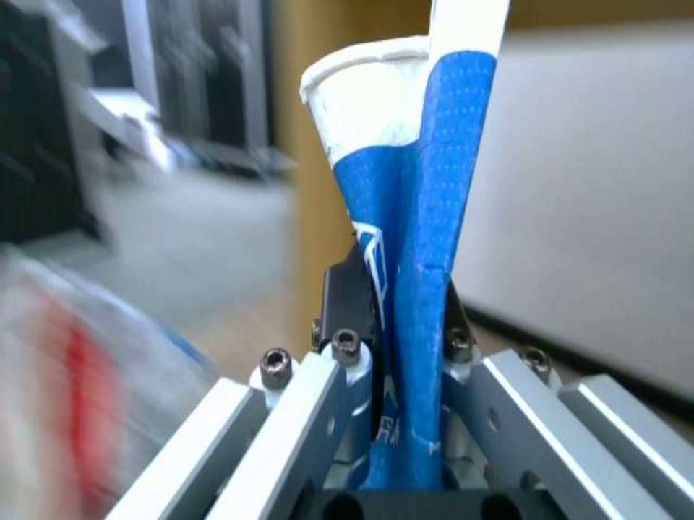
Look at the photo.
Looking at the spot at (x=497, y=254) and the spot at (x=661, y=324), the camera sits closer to the spot at (x=661, y=324).
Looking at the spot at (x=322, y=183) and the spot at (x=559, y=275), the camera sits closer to the spot at (x=322, y=183).
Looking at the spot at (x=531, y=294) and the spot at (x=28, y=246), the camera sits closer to the spot at (x=531, y=294).
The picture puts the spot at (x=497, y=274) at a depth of 1000 mm.
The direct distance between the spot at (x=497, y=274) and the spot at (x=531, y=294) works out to 98 mm.
